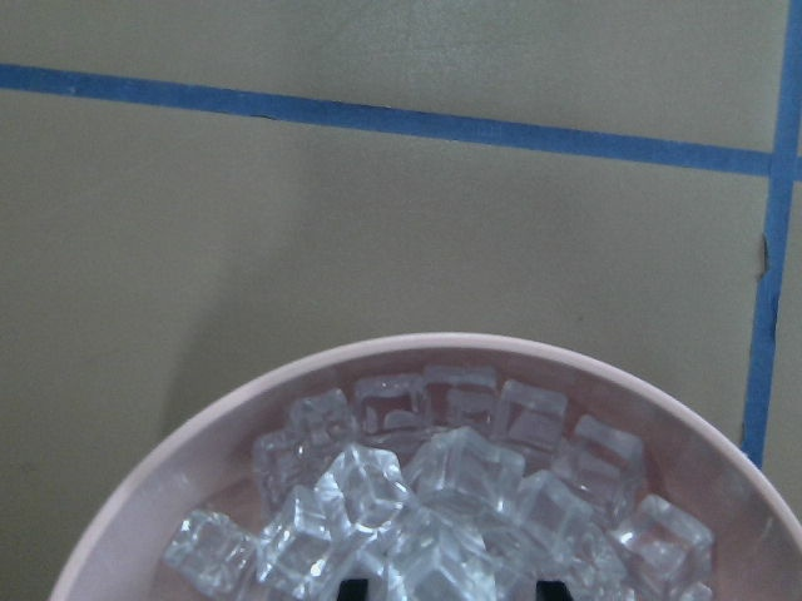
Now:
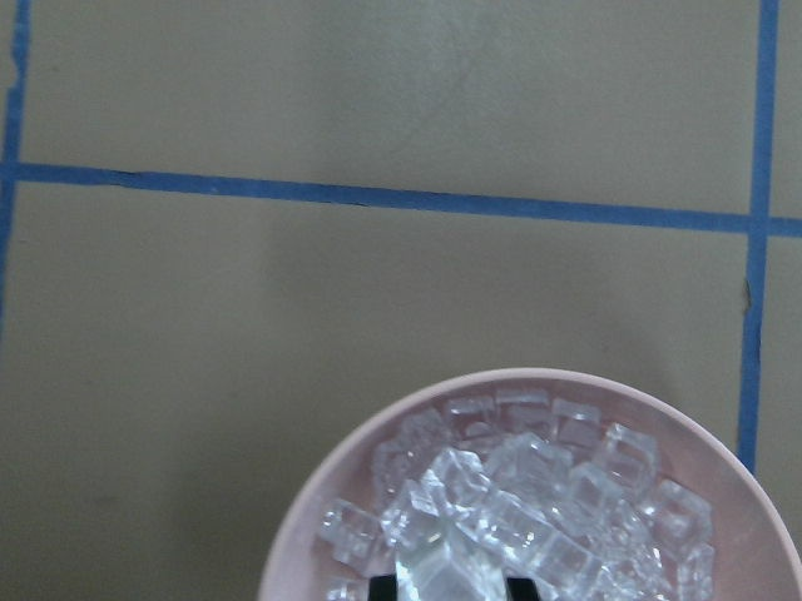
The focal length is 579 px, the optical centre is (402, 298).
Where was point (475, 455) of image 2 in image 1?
[392, 455]
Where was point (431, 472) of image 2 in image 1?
[330, 477]
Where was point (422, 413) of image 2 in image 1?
[321, 396]
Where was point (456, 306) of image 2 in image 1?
[389, 256]
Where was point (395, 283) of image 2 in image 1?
[309, 223]
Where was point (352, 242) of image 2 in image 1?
[255, 166]
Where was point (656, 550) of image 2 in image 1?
[631, 590]
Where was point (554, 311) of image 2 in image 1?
[516, 267]
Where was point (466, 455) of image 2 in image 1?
[380, 454]
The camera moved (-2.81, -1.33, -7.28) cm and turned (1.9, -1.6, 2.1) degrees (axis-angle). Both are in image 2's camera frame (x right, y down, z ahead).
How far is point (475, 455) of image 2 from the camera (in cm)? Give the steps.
In image 1: (392, 455)
Lens distortion: small
Corrected for the turn = (392, 455) rotated by (-1.9, 1.6, -2.1) degrees = (414, 476)
Disparity in x = 414 - 475 = -61 px
Pixels from centre = 414 - 402 = 12 px
Depth = (focal length * move right - pixels from centre * move ahead) / disparity = (579 * (-2.81) - 12 * (-7.28)) / (-61) = (-1626.99 - (-87.36)) / (-61) = -1539.63 / (-61) = 25.2 cm
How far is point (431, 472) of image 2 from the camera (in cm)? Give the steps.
In image 1: (330, 477)
Lens distortion: small
Corrected for the turn = (330, 477) rotated by (-1.9, 1.6, -2.1) degrees = (353, 500)
Disparity in x = 353 - 431 = -78 px
Pixels from centre = 353 - 402 = -49 px
Depth = (focal length * move right - pixels from centre * move ahead) / disparity = (579 * (-2.81) - (-49) * (-7.28)) / (-78) = (-1626.99 - 356.72) / (-78) = -1983.71 / (-78) = 25.4 cm
